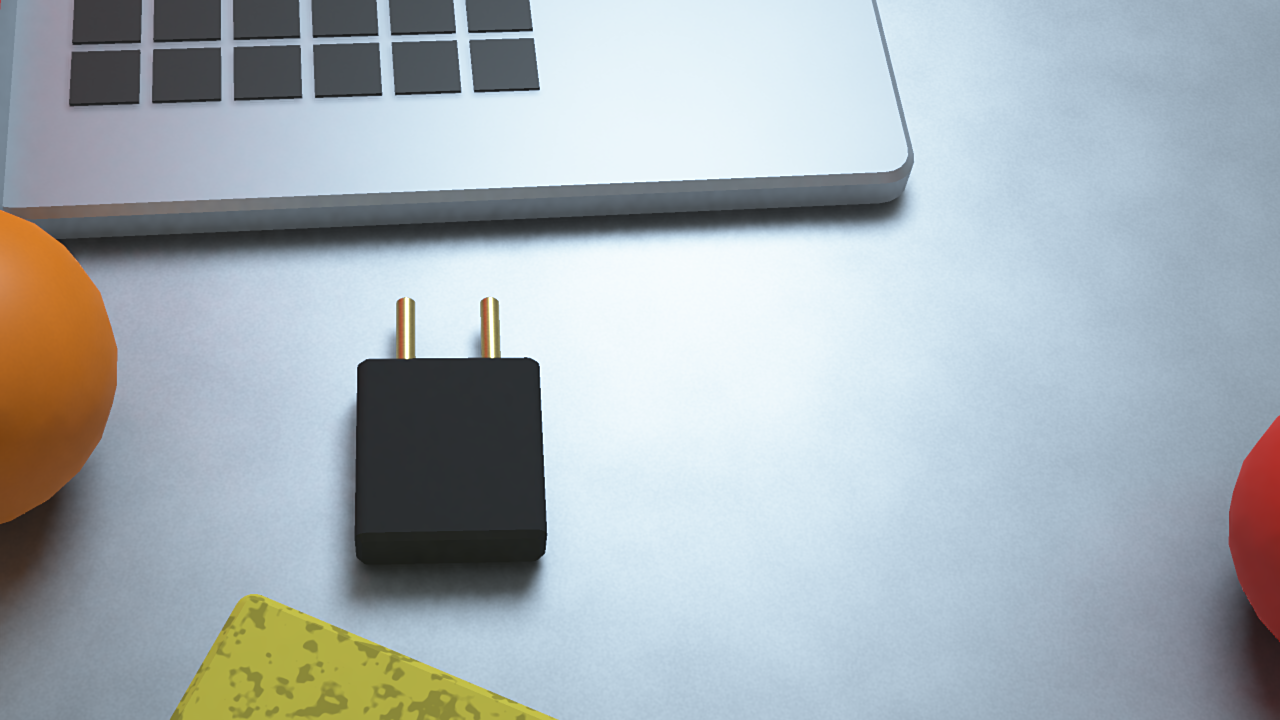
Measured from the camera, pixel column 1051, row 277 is 17.9 inches away.
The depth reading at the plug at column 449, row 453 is 15.7 inches.
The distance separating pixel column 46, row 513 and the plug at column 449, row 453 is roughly 3.4 inches.
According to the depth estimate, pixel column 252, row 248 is 17.3 inches from the camera.
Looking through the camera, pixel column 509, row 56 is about 18.1 inches away.
